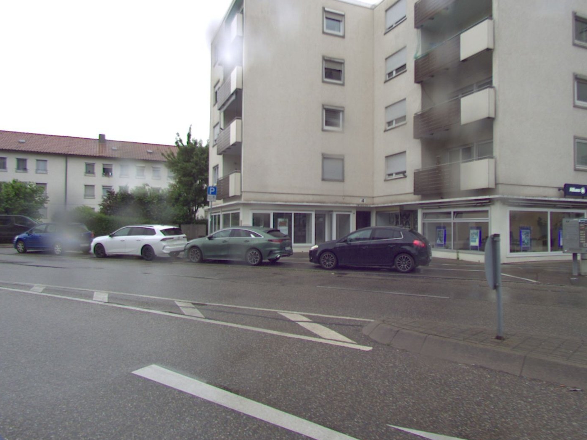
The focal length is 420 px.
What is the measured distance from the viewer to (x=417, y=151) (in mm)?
21065

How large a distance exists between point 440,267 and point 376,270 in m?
2.25

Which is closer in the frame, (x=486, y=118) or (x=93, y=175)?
(x=486, y=118)

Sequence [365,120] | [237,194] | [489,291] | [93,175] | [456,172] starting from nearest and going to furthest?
[489,291] → [456,172] → [237,194] → [365,120] → [93,175]

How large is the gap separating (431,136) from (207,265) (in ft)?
43.3

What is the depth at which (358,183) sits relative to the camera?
24455 mm

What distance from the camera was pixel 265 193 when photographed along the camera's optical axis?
22335 mm

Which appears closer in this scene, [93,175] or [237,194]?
[237,194]

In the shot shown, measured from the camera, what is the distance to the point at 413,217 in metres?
22.6

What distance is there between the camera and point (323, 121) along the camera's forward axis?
23.6m

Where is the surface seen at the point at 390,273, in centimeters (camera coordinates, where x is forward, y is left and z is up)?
(1237, -288, -155)

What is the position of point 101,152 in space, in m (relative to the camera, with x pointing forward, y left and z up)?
(51.63, 23.28, 7.97)

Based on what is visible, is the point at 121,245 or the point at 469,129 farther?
the point at 469,129

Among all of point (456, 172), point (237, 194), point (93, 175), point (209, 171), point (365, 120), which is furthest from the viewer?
point (93, 175)

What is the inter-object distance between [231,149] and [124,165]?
106 ft

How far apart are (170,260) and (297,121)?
407 inches

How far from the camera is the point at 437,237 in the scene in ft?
69.5

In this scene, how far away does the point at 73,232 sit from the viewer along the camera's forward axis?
20256 mm

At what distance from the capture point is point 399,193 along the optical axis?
2257 centimetres

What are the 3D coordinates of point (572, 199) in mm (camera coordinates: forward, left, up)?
(17699, -12018, 836)

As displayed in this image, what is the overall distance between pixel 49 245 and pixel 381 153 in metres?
17.8

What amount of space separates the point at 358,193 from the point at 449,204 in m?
6.50

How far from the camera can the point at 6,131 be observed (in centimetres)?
5095
